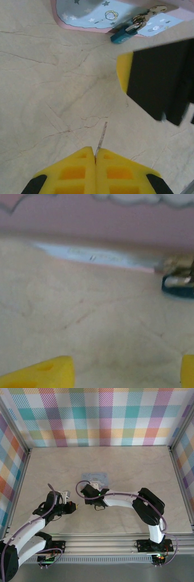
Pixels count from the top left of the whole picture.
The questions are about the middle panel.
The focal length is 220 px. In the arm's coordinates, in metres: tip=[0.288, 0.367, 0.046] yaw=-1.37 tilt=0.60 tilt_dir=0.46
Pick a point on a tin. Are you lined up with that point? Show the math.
Tin: at (115, 203)
Going straight down, the gripper lands at: (136, 352)
Offset right in the picture ~ 0.005 m (as if seen from straight overhead; perspective puts the point's pixel left of the landing spot)
Offset up in the picture ~ 0.049 m
Picture right, in the arm's axes = (cos(yaw), sin(yaw)) = (cos(-1.37), sin(-1.37)) = (0.199, -0.980)
Picture up, in the arm's axes = (-sin(yaw), cos(yaw)) = (0.980, 0.199)
Move = offset right * picture right + offset up * picture up = 0.005 * (0.199, -0.980) + 0.049 * (0.980, 0.199) = (0.049, 0.005) m
Target = tip + move = (0.288, 0.367) + (0.049, 0.005) = (0.337, 0.372) m
Distance to move = sqrt(0.049**2 + 0.005**2) = 0.049 m
Lined up (within 0.02 m)? 0.049 >= 0.02, so no
